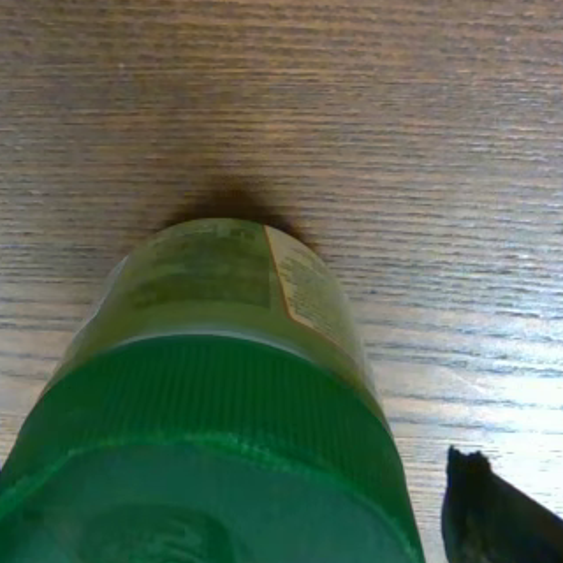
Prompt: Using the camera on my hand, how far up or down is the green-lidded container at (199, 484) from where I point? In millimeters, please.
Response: 19 mm up.

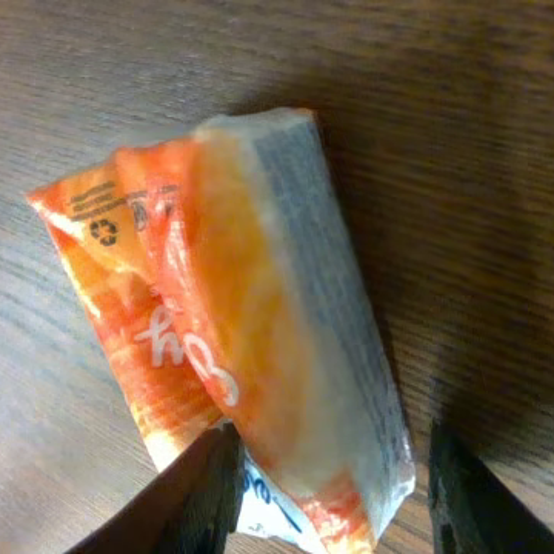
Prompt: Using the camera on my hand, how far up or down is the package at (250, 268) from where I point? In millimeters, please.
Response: 43 mm up.

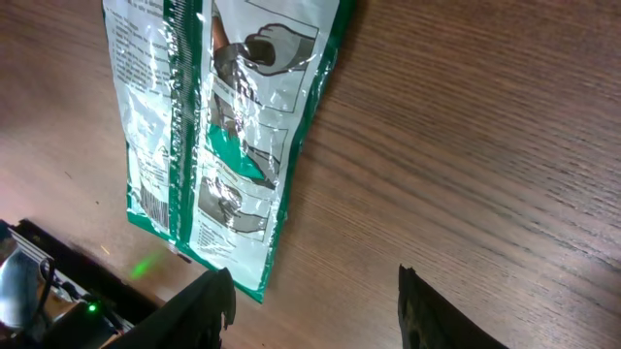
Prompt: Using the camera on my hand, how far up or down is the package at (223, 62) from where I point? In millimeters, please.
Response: 58 mm up.

